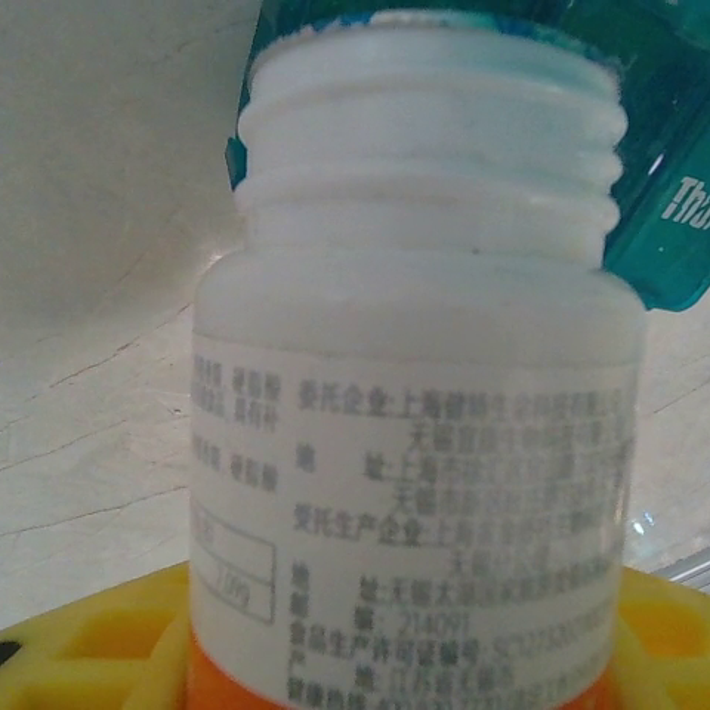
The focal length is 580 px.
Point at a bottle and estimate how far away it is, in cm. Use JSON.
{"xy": [417, 346], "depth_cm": 4.8}
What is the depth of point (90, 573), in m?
0.148
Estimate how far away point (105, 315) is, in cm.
9.9
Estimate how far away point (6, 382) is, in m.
0.102
